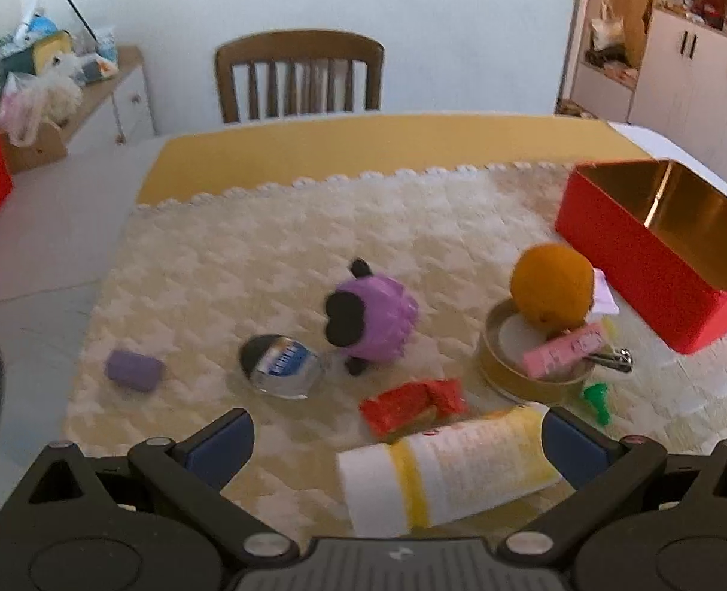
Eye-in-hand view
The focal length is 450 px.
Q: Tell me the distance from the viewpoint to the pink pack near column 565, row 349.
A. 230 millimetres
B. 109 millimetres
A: A. 230 millimetres
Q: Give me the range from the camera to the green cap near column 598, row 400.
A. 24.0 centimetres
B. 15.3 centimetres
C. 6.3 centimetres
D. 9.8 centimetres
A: A. 24.0 centimetres
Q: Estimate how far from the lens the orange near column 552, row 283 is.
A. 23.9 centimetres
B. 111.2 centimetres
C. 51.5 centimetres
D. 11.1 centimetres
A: A. 23.9 centimetres
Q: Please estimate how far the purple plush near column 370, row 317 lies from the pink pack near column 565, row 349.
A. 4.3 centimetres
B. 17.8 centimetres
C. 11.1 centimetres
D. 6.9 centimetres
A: C. 11.1 centimetres
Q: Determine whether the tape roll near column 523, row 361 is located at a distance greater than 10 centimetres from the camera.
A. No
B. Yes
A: B. Yes
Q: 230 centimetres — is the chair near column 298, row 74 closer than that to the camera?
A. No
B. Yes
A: B. Yes
